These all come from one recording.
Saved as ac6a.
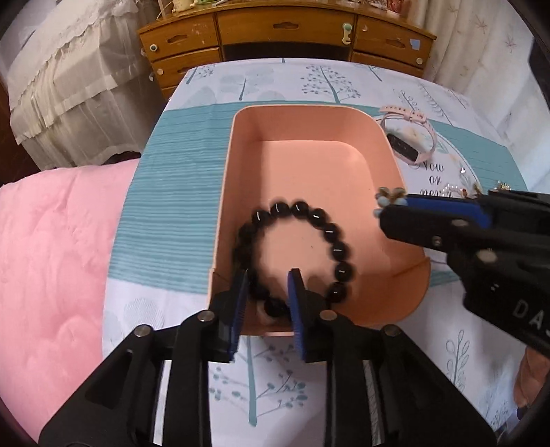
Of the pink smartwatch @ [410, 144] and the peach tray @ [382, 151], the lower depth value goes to the peach tray.
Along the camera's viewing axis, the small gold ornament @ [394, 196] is 4.2 inches out.
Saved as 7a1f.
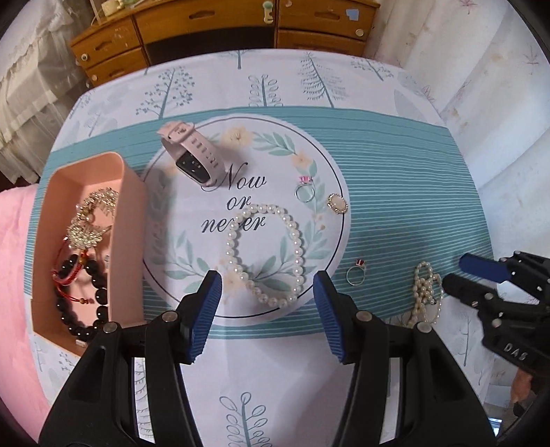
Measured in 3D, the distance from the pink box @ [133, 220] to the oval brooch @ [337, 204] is 6.8 inches.
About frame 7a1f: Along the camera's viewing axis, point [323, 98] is 8.9 inches out.
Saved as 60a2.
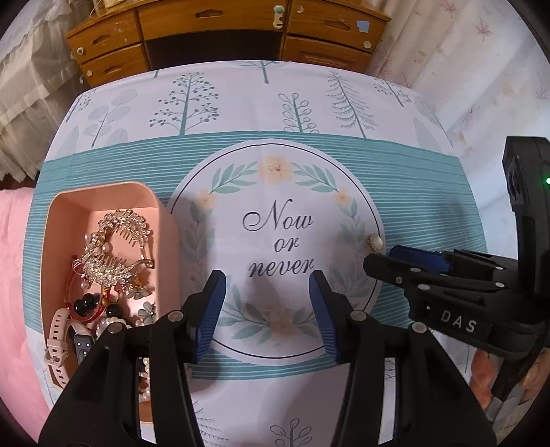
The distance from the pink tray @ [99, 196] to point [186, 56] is 28.6 inches.
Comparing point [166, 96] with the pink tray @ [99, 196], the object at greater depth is point [166, 96].
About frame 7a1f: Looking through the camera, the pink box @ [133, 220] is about 5.7 inches away.
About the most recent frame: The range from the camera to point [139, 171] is 6.9 inches.
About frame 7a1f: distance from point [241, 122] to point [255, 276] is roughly 6.1 inches
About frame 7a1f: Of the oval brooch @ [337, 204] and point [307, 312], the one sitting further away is the oval brooch @ [337, 204].
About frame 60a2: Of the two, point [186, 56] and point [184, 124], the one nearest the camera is point [184, 124].
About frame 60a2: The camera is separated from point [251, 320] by 6.0 inches.
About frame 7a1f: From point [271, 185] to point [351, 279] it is 4.1 inches.
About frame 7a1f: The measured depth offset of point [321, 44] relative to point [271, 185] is 14.6 inches.
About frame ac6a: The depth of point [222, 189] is 5.2 inches.
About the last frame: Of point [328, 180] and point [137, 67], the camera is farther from point [137, 67].
